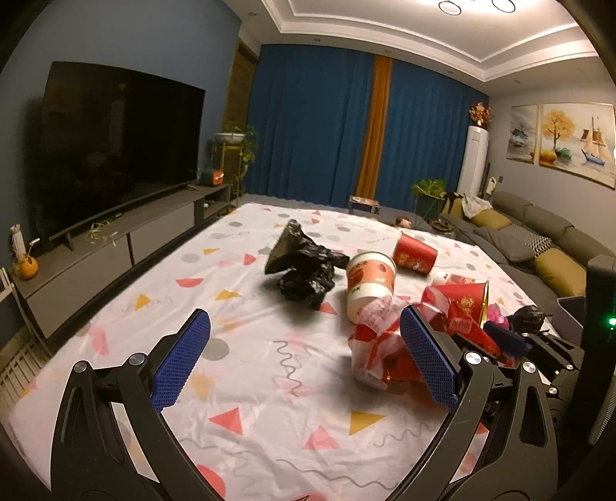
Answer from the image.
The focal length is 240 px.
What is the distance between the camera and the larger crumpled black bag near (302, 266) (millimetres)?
305 millimetres

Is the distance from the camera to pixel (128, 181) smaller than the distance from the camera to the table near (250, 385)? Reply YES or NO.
NO

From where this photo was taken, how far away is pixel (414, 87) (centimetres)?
249.5 centimetres

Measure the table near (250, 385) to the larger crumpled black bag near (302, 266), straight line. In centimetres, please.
16.8 centimetres

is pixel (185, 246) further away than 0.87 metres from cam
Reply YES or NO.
NO

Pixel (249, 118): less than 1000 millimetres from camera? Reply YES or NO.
NO

